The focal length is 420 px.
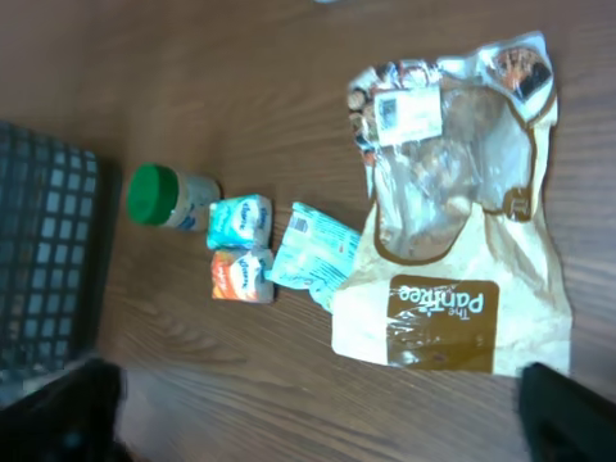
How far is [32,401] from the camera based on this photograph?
0.073 metres

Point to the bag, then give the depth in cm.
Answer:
[453, 204], 28.1 cm

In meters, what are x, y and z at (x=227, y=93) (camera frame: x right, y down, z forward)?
(-0.099, -0.171, 0.520)

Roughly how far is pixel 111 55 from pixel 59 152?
286 mm

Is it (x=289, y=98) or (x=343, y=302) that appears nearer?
(x=343, y=302)

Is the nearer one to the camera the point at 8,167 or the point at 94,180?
the point at 8,167

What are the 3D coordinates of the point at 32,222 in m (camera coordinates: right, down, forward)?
(-0.373, -0.011, 0.580)

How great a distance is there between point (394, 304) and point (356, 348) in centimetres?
4.6

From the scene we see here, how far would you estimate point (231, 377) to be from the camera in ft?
1.480

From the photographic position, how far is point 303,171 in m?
0.416

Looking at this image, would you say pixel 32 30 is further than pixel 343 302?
Yes

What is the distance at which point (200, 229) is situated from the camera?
49.3cm

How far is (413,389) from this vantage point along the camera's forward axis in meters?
0.311

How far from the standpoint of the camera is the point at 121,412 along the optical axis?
1.968 ft

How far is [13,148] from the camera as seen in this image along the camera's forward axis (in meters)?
0.553

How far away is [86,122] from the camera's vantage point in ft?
2.695

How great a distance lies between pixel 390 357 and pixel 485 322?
68 mm

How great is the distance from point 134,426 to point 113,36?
2.220 ft
